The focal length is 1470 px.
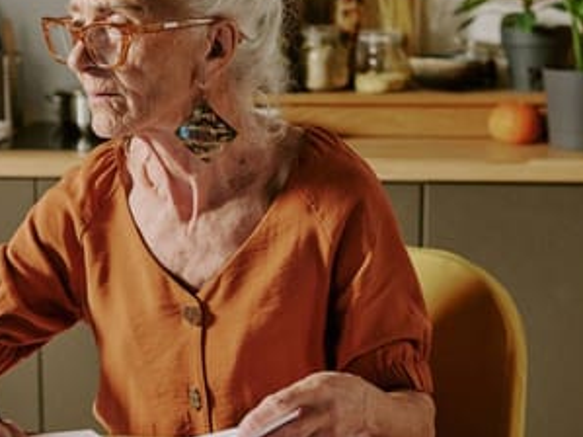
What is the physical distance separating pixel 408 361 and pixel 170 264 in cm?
30

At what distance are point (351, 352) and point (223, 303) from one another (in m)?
0.16

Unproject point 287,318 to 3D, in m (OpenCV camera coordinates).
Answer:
(0.00, 0.12, 1.70)

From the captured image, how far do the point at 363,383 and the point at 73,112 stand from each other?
1.89 metres

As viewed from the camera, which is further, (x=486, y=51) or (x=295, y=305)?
(x=486, y=51)

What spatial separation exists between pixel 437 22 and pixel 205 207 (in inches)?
73.3

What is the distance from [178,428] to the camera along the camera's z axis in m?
1.72

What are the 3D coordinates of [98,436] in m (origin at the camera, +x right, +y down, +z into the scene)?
(-0.20, 0.23, 1.51)

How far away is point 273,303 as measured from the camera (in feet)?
5.54

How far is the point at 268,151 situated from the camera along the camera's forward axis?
1785 millimetres

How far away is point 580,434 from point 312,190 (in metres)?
1.56

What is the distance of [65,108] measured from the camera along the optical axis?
3251 millimetres

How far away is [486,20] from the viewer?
11.5ft

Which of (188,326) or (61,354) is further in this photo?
(61,354)

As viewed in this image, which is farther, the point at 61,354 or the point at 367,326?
the point at 61,354

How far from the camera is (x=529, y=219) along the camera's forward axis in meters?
2.99

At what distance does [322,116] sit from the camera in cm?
329

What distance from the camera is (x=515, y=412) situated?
5.71 ft

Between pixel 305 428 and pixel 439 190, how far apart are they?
1624 millimetres

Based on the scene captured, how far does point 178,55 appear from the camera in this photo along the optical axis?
167cm

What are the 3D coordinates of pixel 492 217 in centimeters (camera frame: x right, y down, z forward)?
(40, 0, 299)
